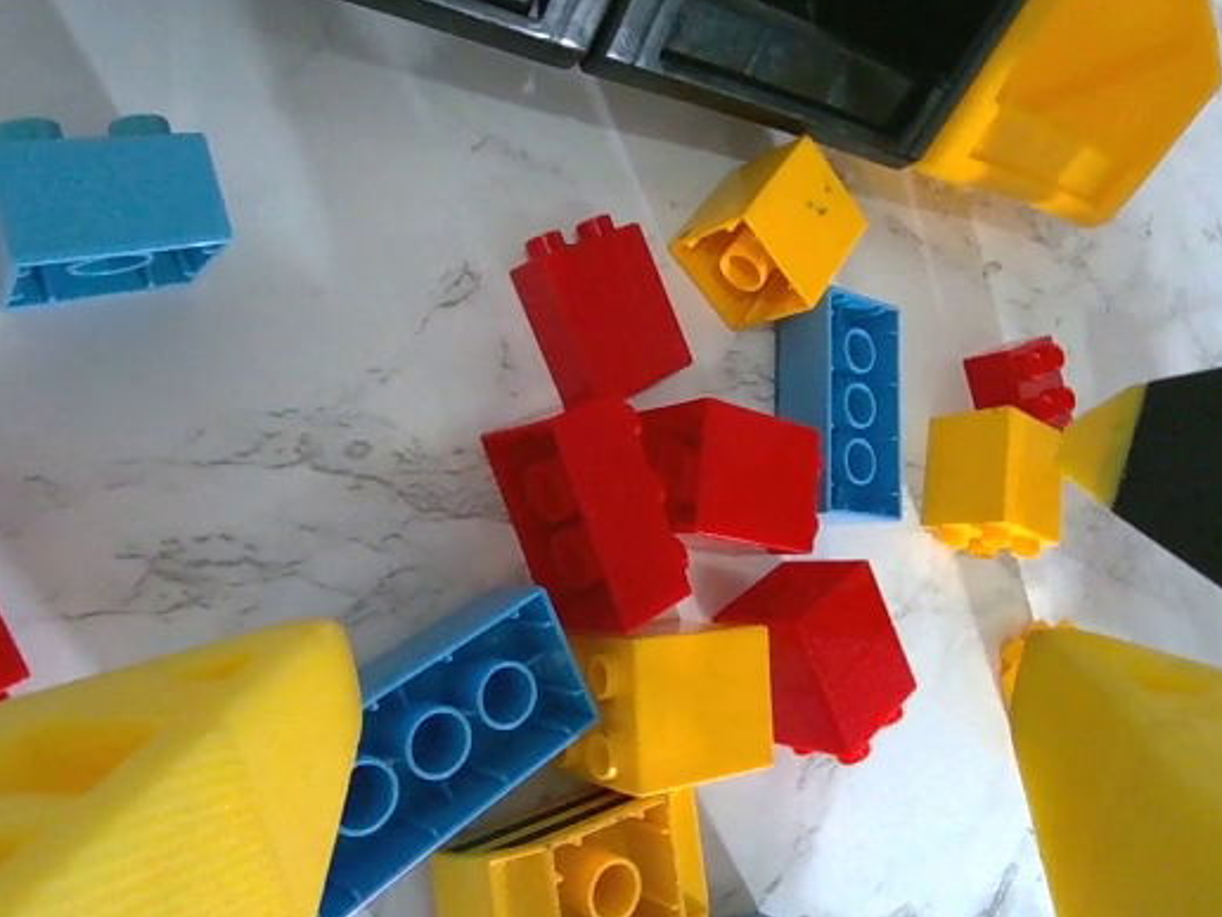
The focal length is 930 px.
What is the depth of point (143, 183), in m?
0.146
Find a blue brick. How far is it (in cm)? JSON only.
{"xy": [119, 212], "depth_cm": 14.3}
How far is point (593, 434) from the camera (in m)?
0.193
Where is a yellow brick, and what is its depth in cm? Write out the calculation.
Position in the image: (766, 245)
Edge pixels: (703, 294), (841, 186)
Size in the image = √((841 - 703)² + (294 - 186)²) = 175 px
True size ≈ 4.8 cm
Depth = focal length · true size / size in the image = 930 · 4.8 / 175 = 25.5 cm
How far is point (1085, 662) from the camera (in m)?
0.081
